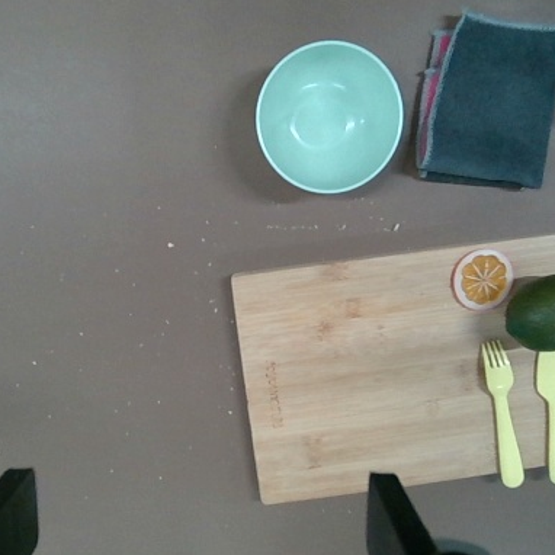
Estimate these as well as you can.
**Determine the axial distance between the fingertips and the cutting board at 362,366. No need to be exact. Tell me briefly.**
37cm more.

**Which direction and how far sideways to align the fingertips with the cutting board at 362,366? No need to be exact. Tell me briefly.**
Roughly 13cm right for the cutting board at 362,366.

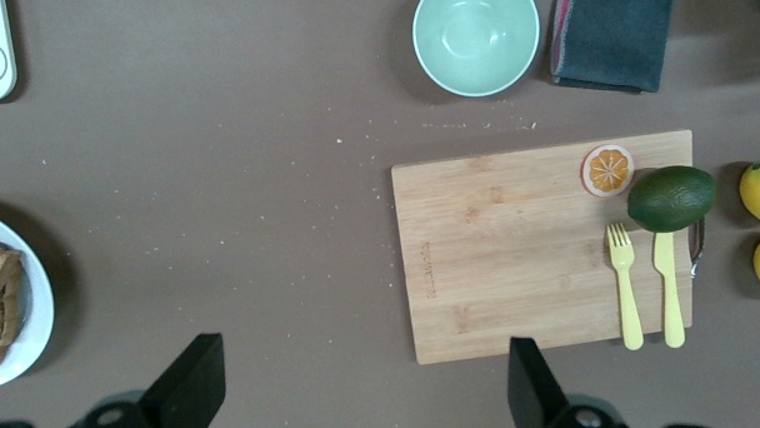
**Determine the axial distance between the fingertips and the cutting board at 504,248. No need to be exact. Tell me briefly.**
37cm more.

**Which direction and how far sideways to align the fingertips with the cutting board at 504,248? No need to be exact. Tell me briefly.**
Roughly 13cm right for the cutting board at 504,248.

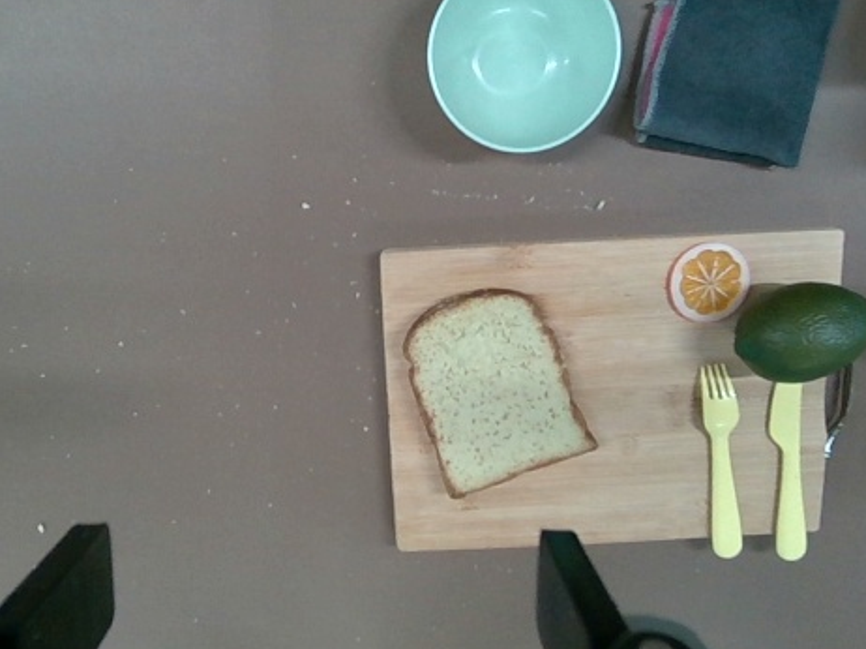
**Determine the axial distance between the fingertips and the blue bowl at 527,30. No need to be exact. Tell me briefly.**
34cm more.

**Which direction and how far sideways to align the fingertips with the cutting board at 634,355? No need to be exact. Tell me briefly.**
Roughly 20cm right for the cutting board at 634,355.

